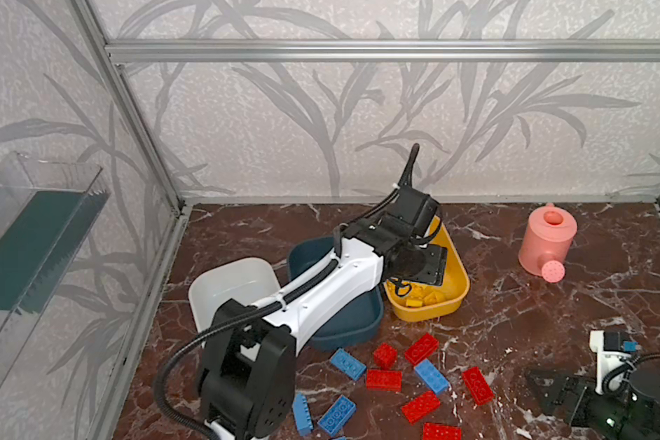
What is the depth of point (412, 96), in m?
1.064
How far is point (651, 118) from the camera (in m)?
1.105
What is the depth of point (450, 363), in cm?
96.3
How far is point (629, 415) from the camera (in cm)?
65.8
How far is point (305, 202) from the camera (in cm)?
122.5
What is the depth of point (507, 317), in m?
1.034
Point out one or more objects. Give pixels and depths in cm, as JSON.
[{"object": "red lego brick", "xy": [387, 380], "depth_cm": 92.2}, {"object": "pink toy watering can", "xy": [550, 228], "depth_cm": 102.2}, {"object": "blue lego brick diagonal", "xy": [338, 415], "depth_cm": 88.3}, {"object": "red lego brick", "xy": [444, 436], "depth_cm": 85.9}, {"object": "blue lego brick", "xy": [436, 380], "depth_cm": 92.6}, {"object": "red lego brick", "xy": [416, 354], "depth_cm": 95.2}]
